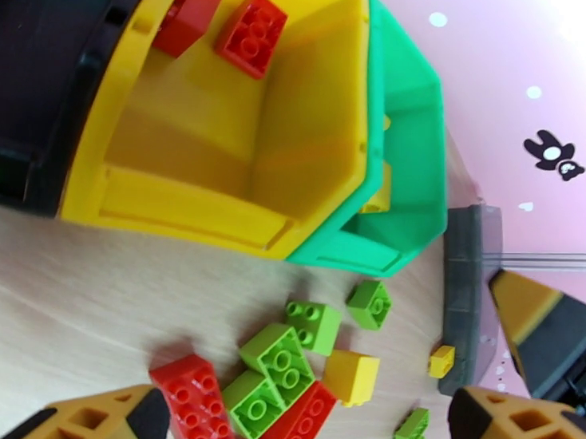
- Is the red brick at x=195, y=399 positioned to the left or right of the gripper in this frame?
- Left.
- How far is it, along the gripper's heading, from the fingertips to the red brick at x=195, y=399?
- About 4.2 cm.
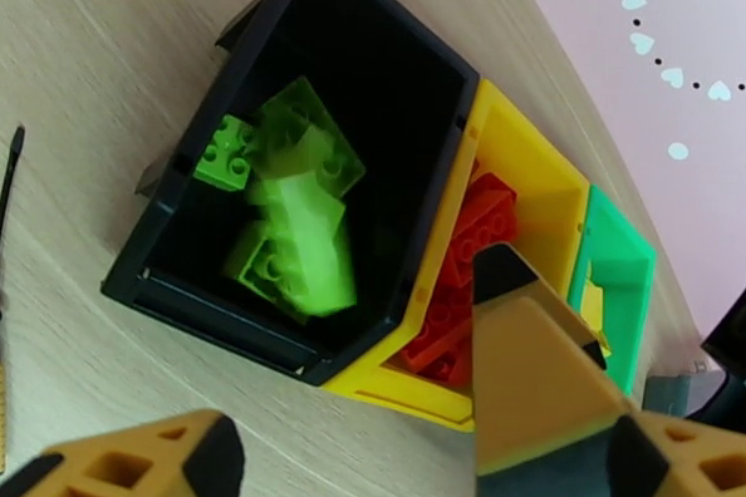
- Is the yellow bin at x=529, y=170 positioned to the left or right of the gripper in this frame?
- Right.
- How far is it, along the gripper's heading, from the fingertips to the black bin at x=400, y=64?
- About 22.3 cm.
